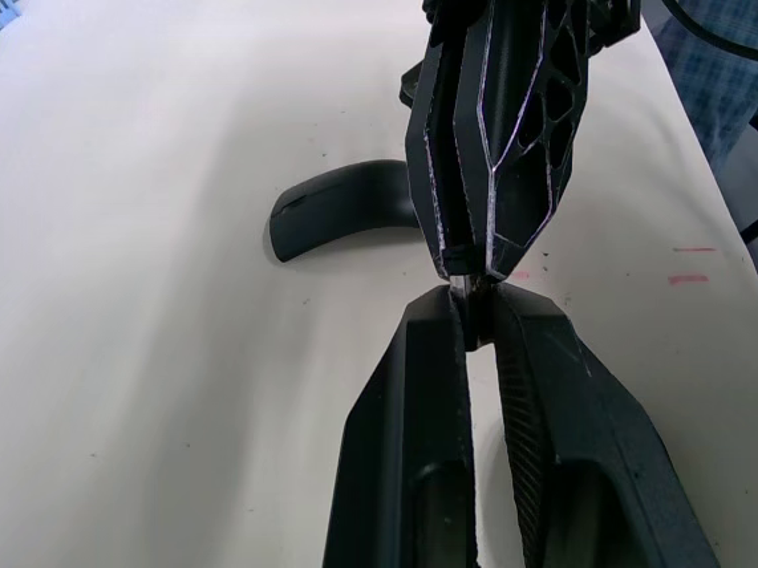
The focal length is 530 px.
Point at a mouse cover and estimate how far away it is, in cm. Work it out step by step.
Position in the image: (336, 202)
Edges: (329, 171), (346, 236)
Apparent size = √((346 − 329)² + (236 − 171)²) = 67 px
Real size ≈ 4.0 cm
Distance from the camera = focal length × real size / apparent size = 530 × 4.0 / 67 = 31.6 cm
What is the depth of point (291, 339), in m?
0.26
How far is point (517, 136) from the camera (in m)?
0.10
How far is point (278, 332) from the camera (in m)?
0.27
